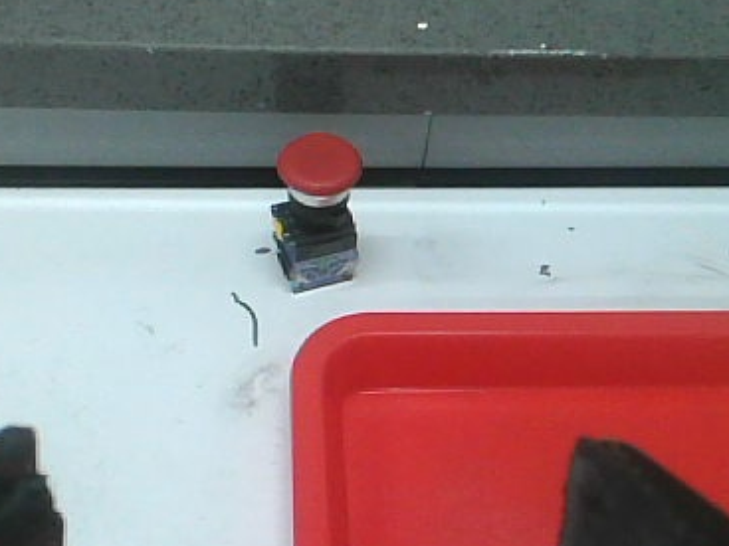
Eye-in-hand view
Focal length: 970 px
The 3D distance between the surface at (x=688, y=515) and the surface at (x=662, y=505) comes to 0.1 inches.
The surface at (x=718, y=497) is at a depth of 16.8 inches.
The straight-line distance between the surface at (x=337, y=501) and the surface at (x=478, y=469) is 2.7 inches.
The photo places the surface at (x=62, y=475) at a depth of 16.1 inches.
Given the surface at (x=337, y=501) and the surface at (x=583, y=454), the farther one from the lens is the surface at (x=337, y=501).
